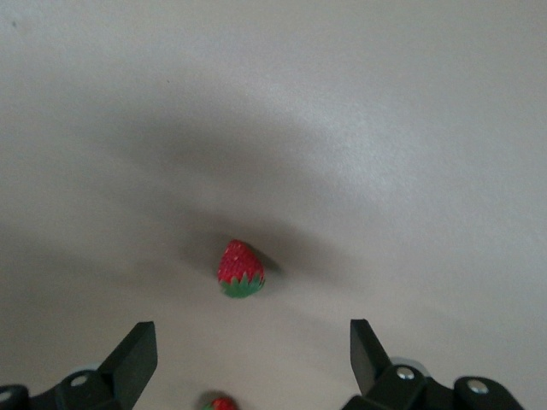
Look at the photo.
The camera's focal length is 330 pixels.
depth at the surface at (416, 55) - 20.1 centimetres
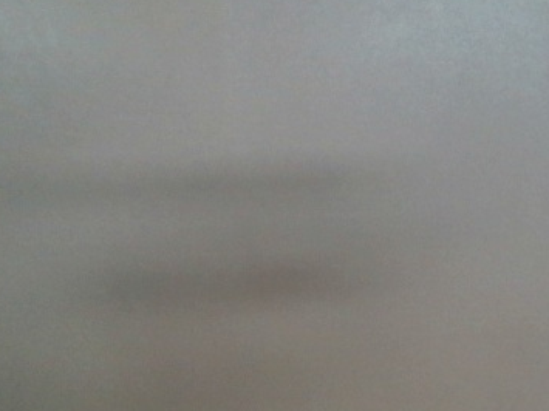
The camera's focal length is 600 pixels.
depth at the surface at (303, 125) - 58.8 centimetres
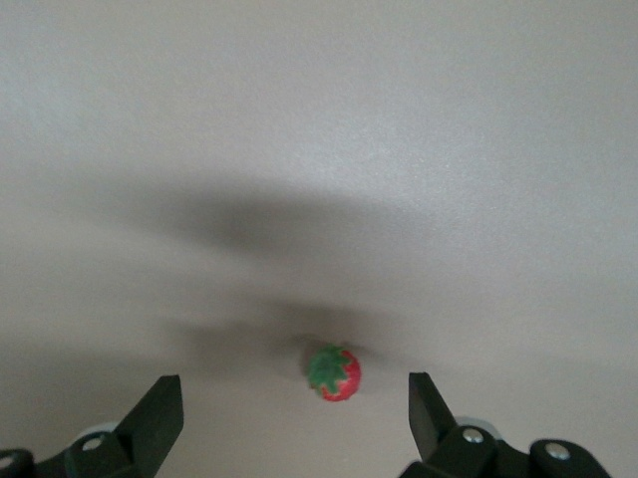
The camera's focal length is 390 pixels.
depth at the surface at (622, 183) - 22.5 centimetres
